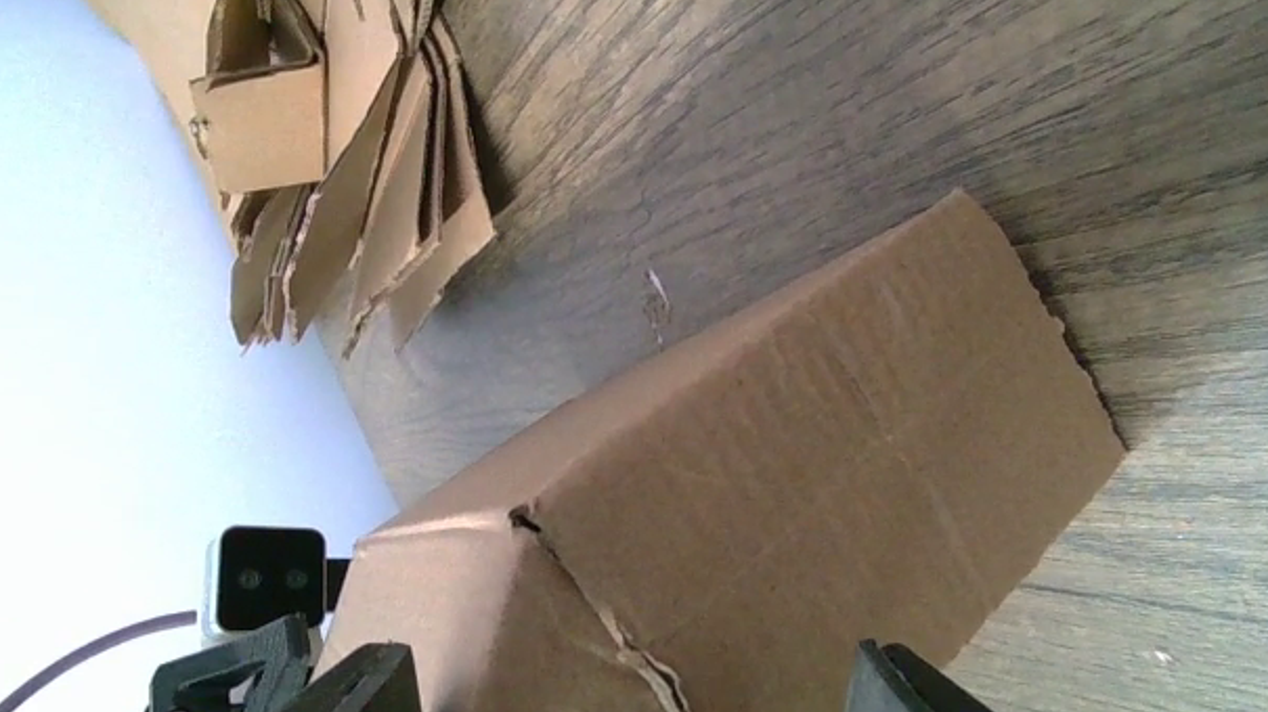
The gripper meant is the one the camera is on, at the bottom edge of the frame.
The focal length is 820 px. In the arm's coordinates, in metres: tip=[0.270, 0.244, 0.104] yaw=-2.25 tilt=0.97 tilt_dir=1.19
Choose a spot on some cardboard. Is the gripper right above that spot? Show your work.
Cardboard: pixel (636, 599)
Going straight down, the gripper lands at: (722, 633)
Offset right in the picture ≈ -0.004 m
Offset up in the picture ≈ 0.011 m
Picture right, in the arm's axes = (cos(yaw), sin(yaw)) = (cos(-2.25), sin(-2.25)) = (-0.628, -0.778)
Picture up, in the arm's axes = (-sin(yaw), cos(yaw)) = (0.778, -0.628)
Move = offset right × picture right + offset up × picture up = -0.004 × (-0.628, -0.778) + 0.011 × (0.778, -0.628) = (0.011, -0.004) m
Target = tip + move = (0.270, 0.244) + (0.011, -0.004) = (0.281, 0.240) m
Distance to move = √(0.011² + (-0.004)²) = 0.012 m
Lined up (within 0.02 m)? 0.012 < 0.02, so yes
